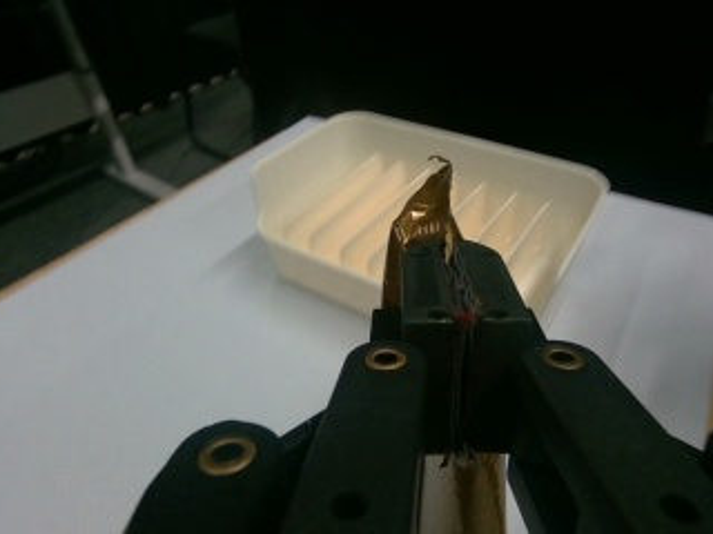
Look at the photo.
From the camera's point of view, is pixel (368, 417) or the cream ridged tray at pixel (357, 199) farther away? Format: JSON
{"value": "cream ridged tray at pixel (357, 199)"}
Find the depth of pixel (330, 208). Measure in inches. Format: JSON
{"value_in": 14.8}
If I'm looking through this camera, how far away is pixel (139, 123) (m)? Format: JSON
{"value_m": 2.207}
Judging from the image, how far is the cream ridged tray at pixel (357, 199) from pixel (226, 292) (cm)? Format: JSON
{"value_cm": 13.0}
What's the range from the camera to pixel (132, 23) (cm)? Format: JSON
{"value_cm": 210.7}
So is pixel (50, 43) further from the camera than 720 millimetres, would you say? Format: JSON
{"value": true}
